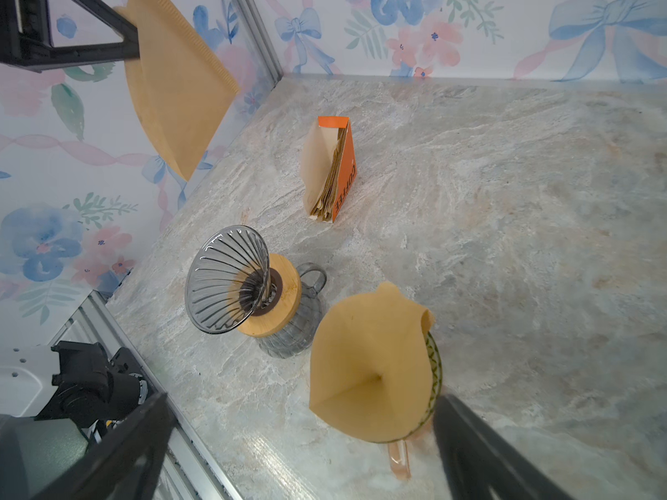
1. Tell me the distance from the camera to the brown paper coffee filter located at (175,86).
It's 21.8 centimetres away.
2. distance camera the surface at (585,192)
It's roughly 39.9 centimetres from the lens.
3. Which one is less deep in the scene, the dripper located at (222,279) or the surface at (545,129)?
The dripper located at (222,279) is in front.
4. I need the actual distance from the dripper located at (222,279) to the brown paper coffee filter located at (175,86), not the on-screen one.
Just about 19.3 centimetres.
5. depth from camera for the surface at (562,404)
Somewhere near 30.7 centimetres.
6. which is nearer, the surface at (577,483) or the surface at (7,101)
It's the surface at (577,483).
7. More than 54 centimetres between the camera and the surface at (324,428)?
no
